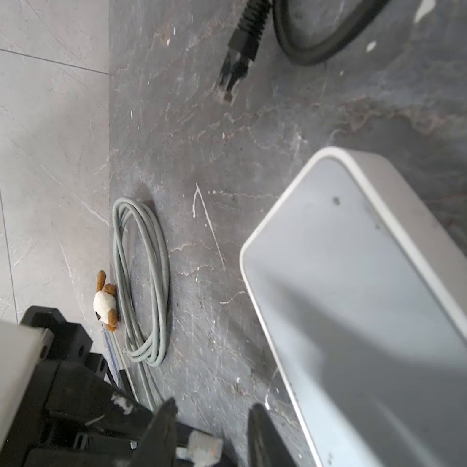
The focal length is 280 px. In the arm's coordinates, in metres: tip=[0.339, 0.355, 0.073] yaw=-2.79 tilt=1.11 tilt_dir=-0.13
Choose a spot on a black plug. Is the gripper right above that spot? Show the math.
Black plug: pixel (236, 65)
Where the gripper would land: (291, 386)
Offset right in the image: about -0.033 m
Offset up in the image: about 0.134 m
Image right, in the arm's axes = (cos(yaw), sin(yaw)) = (cos(-2.79), sin(-2.79)) = (-0.939, -0.344)
Image up, in the arm's axes = (-sin(yaw), cos(yaw)) = (0.344, -0.939)
Move = offset right * image right + offset up * image up = -0.033 * (-0.939, -0.344) + 0.134 * (0.344, -0.939) = (0.077, -0.114) m
New position = tip + move = (0.339, 0.355) + (0.077, -0.114) = (0.416, 0.241) m
Distance to move = sqrt(0.077^2 + (-0.114)^2) = 0.138 m
Lined up (within 0.02 m)? 0.138 >= 0.02, so no
